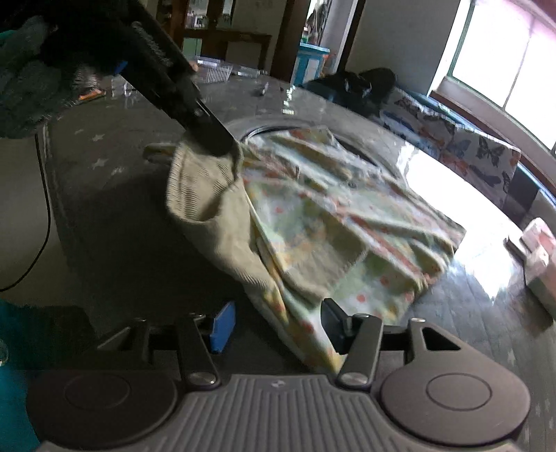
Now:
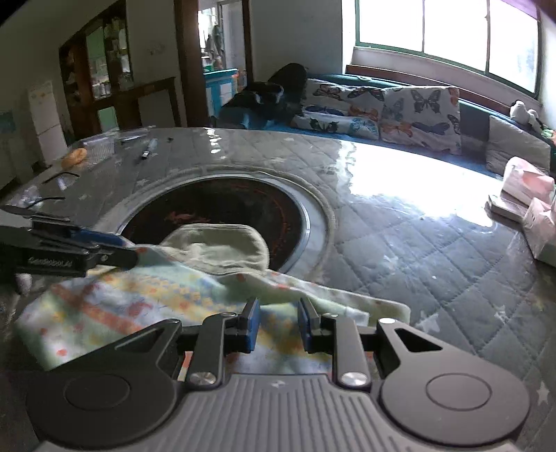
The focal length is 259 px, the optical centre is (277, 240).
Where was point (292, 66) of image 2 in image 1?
[385, 71]
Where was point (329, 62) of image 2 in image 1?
[418, 81]
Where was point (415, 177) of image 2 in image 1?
[462, 196]
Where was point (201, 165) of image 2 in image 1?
[313, 119]
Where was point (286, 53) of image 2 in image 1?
[384, 57]
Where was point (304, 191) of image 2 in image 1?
[389, 171]
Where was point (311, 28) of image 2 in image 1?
[414, 44]
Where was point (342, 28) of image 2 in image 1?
[441, 56]
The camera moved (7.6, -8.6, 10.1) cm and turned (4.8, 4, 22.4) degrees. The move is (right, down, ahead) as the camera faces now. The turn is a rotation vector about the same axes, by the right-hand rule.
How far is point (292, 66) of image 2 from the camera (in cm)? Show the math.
Same point in image 1: (385, 71)
Lens distortion: too large to triangulate
Depth: about 158.6 cm
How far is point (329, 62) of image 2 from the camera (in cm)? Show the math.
Same point in image 1: (418, 81)
Lens distortion: too large to triangulate
Depth: about 162.6 cm
